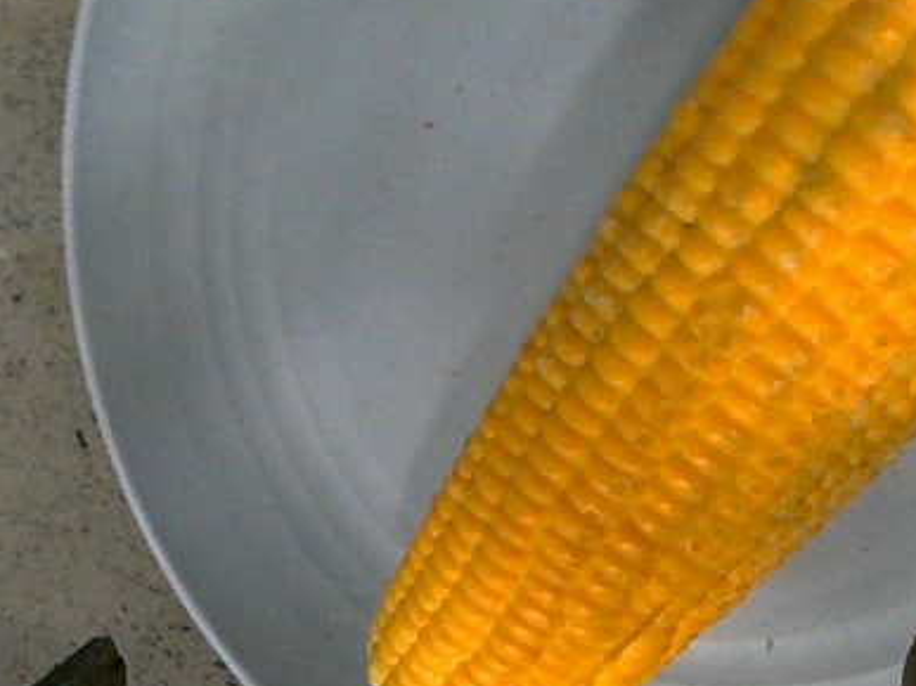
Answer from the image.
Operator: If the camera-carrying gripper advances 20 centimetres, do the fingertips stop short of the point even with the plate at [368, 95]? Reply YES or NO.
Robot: NO
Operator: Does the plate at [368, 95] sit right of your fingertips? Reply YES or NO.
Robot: NO
